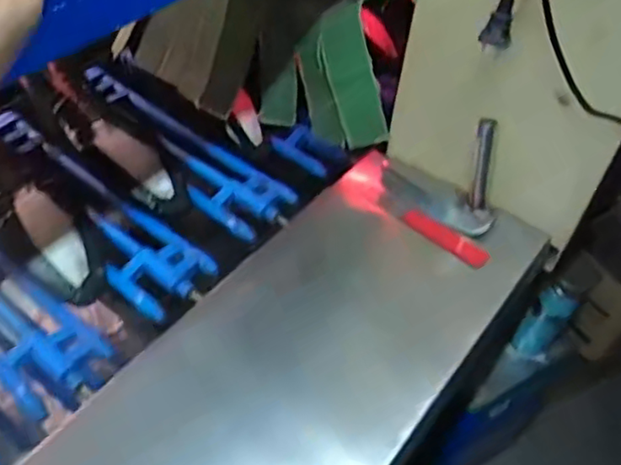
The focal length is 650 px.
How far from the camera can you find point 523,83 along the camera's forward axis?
2.152 feet

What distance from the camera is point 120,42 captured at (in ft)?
3.103

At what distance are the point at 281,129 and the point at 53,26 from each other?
0.585m

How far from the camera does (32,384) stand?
62.3 cm

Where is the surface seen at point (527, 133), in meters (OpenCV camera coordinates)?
(0.234, -0.108, 0.701)

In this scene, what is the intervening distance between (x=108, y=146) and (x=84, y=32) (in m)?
0.451

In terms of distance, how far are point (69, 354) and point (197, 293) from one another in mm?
141

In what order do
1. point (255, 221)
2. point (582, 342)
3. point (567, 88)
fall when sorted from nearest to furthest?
point (567, 88) → point (255, 221) → point (582, 342)

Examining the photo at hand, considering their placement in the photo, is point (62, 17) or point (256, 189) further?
point (256, 189)

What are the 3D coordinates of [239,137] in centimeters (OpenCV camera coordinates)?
(-9.4, -12.6, 85.1)

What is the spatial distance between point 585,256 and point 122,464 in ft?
2.789

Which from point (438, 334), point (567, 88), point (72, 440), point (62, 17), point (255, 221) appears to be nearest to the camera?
point (62, 17)

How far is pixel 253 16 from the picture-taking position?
2.557 ft

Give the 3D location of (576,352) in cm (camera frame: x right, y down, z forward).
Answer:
(52.1, 23.4, 129.7)

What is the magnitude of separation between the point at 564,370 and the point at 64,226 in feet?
3.422

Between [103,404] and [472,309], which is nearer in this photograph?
[103,404]

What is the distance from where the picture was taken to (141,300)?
0.700 meters

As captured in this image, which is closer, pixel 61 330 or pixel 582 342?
pixel 61 330

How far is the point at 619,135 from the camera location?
636 mm

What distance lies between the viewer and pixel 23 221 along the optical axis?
2.210ft

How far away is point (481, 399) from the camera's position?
3.475 feet

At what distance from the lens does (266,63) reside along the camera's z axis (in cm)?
81.6

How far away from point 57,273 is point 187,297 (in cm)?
13.7
